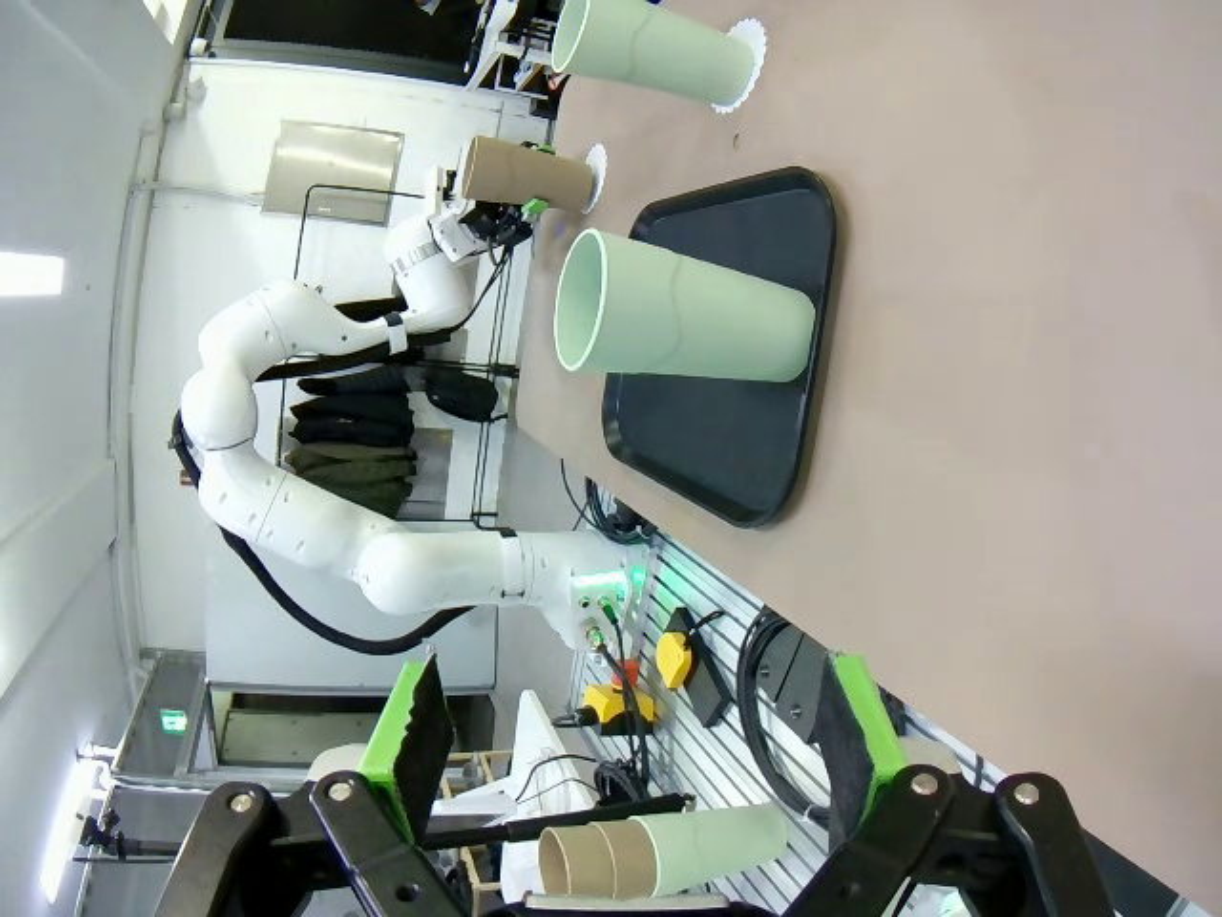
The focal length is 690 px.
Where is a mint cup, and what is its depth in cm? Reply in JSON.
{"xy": [642, 306], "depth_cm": 38.3}
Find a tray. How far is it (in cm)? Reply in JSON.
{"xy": [722, 440], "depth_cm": 55.2}
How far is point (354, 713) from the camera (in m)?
4.74
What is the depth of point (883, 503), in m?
0.39
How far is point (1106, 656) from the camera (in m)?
0.24
